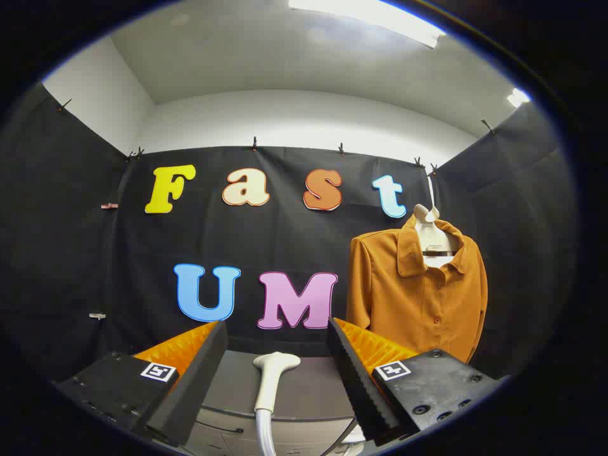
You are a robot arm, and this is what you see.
Prompt: For the log: distance between the grey table at pixel column 306, row 386 and the point at column 222, row 85?
Response: About 218.6 centimetres.

Prompt: For the log: distance between the point at column 168, row 266 and the orange button-up shirt at pixel column 417, row 294?
Response: About 105.3 centimetres.

Prompt: For the log: distance between the point at column 281, row 221 and the point at column 313, row 305?
Response: About 49.8 centimetres.

